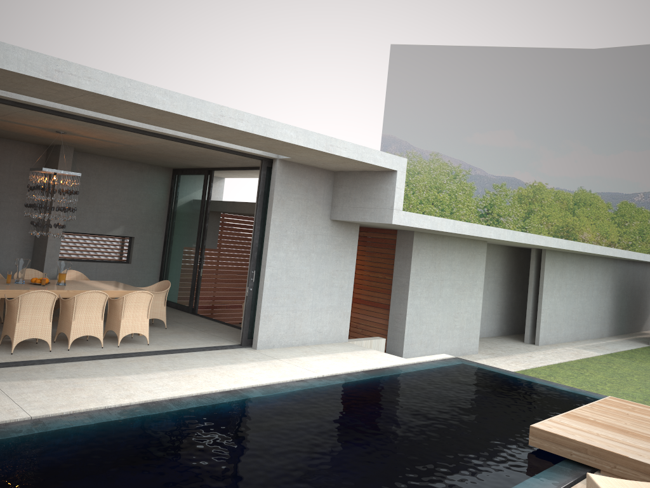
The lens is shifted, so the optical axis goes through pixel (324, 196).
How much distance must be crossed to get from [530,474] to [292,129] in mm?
5046

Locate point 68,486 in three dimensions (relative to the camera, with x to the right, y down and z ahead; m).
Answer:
(-1.89, 2.13, 4.13)

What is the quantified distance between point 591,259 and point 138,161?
1614 centimetres

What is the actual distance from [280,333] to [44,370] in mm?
3953

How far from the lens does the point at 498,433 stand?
6393 mm

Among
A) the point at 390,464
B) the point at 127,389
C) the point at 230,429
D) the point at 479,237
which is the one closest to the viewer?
the point at 390,464

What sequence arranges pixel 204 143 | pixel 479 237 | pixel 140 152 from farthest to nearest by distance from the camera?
pixel 479 237, pixel 140 152, pixel 204 143

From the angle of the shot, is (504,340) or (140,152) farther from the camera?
(504,340)

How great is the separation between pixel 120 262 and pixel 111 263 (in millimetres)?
305

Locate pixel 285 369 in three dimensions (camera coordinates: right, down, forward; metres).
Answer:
(-0.59, 2.56, 8.32)

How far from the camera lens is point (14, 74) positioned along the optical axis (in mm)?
5501

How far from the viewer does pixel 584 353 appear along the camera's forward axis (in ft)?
55.0

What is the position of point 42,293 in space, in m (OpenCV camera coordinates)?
(-3.87, 1.32, 7.69)

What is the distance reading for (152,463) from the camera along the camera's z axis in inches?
184

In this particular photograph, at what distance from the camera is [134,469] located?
4.51 m

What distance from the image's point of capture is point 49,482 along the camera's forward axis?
13.6 ft

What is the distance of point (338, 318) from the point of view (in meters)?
10.9

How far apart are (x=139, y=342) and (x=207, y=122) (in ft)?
13.3

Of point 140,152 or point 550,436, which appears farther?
point 140,152

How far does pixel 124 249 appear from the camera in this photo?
511 inches

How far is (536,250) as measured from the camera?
17801 mm

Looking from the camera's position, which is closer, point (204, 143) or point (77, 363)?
point (77, 363)

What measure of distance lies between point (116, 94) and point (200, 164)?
5881 millimetres
